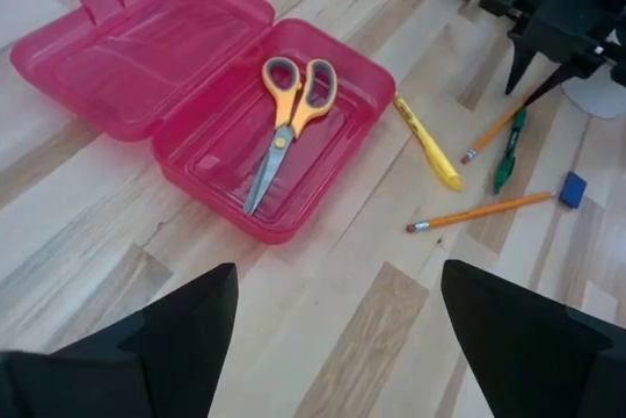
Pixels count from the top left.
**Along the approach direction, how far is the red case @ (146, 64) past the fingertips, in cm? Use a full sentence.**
The red case @ (146, 64) lies ahead of the gripper tips, along the gripper axis, by 28.6 cm.

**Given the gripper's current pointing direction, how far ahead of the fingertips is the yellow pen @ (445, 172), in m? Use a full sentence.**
Along where the gripper points, the separation between its tips and the yellow pen @ (445, 172) is 0.271 m.

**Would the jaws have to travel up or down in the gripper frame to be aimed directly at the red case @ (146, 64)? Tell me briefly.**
Go up.

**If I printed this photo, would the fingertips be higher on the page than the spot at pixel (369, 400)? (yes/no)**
Yes.

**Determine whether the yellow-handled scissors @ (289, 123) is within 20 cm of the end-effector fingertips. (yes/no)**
no

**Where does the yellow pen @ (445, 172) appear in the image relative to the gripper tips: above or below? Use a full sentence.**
In the image, the yellow pen @ (445, 172) is above the gripper tips.

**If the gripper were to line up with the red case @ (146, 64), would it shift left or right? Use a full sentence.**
Horizontally, the red case @ (146, 64) is offset from the gripper to the left.

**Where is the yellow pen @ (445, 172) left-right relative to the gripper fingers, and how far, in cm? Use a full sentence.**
Measured left/right from the fingertips, the yellow pen @ (445, 172) sits 13.1 cm right.

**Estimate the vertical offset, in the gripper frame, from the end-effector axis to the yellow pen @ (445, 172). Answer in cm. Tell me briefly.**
It's 3.5 cm down.

